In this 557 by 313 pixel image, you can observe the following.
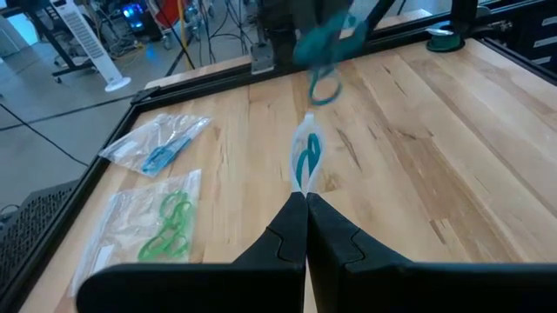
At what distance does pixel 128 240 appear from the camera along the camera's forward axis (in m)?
0.37

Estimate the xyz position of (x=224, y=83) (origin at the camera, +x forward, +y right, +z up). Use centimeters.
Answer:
(62.7, -12.4, 16.8)

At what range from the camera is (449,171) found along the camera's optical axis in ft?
1.07

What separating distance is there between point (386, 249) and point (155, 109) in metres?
0.67

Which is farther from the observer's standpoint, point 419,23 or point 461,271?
point 419,23

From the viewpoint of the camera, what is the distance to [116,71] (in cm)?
301.1

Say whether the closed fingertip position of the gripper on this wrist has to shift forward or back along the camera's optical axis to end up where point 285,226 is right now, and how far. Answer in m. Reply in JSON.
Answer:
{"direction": "back", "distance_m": 0.034}

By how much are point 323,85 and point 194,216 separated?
1.112 feet

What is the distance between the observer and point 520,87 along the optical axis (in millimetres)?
402

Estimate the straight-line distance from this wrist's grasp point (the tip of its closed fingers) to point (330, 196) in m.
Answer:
0.24

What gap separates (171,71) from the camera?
3073 mm

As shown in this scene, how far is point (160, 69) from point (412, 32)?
320.0 cm

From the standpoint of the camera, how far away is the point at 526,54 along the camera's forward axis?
0.59 metres

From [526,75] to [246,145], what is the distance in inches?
17.25

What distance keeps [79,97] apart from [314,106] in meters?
3.59

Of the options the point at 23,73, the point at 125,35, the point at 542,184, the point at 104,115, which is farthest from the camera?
the point at 23,73

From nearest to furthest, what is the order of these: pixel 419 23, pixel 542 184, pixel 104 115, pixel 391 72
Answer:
pixel 542 184, pixel 391 72, pixel 419 23, pixel 104 115

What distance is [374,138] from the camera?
399 millimetres

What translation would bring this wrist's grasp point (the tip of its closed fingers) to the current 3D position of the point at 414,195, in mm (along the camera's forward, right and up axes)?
(206, 140, -21)

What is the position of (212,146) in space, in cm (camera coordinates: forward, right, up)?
(48.3, -11.6, 2.2)

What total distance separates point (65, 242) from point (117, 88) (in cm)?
319.4

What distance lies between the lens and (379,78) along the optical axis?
0.51 meters

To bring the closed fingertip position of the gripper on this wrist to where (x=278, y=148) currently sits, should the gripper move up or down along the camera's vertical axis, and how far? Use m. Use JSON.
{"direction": "up", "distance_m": 0.036}

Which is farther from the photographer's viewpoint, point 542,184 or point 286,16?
point 286,16

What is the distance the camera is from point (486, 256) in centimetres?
25.1

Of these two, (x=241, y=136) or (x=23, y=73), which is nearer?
(x=241, y=136)

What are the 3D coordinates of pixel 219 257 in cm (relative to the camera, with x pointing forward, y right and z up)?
(31.6, -6.9, -11.1)
